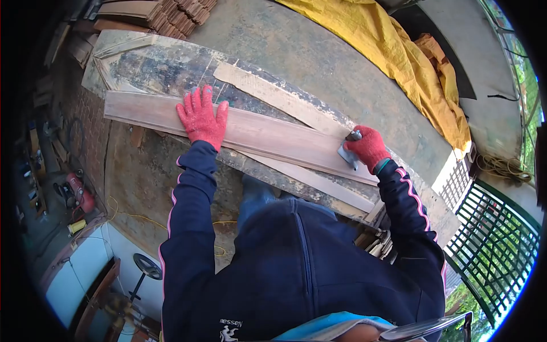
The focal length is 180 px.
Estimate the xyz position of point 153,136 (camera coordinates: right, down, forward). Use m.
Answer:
(-0.994, -0.241, 1.077)

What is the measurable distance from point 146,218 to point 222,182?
95.2 cm

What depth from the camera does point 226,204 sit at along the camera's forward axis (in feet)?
4.181

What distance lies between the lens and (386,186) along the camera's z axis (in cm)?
33.4

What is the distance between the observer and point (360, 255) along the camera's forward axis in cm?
22.1

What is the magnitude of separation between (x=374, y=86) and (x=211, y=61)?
3.902ft

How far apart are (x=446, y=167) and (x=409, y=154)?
0.856m

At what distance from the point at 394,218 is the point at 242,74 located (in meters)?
0.500

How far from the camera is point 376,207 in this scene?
0.547 meters

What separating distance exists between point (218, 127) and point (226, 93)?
10.1 cm

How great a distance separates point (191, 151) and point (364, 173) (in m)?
0.475

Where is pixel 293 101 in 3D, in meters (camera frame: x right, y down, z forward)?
(0.027, -0.164, 0.416)

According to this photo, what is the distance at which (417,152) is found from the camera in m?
1.339

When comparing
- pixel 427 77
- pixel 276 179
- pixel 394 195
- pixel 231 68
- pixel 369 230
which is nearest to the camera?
pixel 394 195

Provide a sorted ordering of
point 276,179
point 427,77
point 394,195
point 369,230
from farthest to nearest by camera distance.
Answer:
point 427,77, point 369,230, point 276,179, point 394,195

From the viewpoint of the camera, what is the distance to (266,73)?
1.306 feet

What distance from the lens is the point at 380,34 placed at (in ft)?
2.773

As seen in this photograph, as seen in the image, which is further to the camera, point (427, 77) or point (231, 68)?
point (427, 77)

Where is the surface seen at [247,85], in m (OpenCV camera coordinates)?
(-0.087, -0.203, 0.398)

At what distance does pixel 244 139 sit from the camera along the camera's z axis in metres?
0.430

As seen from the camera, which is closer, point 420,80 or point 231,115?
point 231,115

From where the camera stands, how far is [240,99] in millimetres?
411

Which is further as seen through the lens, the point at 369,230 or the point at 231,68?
the point at 369,230
